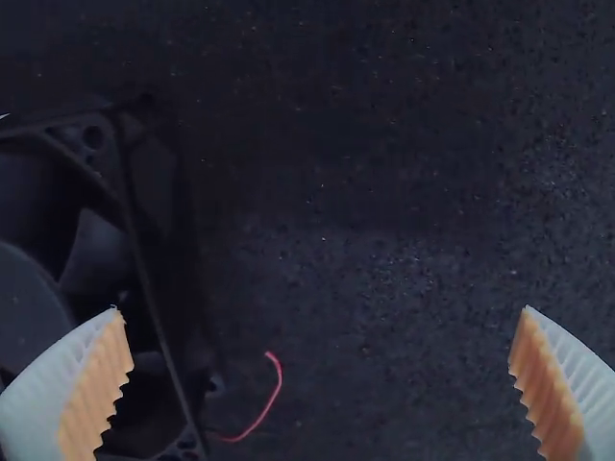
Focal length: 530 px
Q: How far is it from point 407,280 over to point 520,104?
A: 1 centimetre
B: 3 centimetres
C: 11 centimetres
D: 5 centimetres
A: D
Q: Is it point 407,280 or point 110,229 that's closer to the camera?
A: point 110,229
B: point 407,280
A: A
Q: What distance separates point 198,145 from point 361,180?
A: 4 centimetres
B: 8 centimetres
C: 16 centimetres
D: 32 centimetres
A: A
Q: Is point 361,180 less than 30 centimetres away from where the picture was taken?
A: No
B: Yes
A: B
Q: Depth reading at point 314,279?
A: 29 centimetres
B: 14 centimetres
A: B
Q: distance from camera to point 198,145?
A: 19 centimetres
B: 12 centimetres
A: B
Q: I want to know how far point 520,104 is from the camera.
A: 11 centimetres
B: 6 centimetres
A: A
